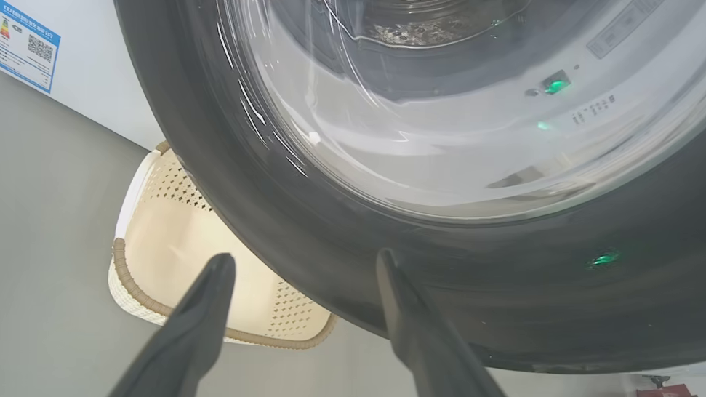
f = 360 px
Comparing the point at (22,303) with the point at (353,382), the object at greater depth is the point at (353,382).
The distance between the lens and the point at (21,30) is 0.337 m.
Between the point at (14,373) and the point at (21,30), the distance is 0.358 m.
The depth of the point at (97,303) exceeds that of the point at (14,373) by 0.079 m.
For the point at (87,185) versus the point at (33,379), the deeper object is the point at (87,185).
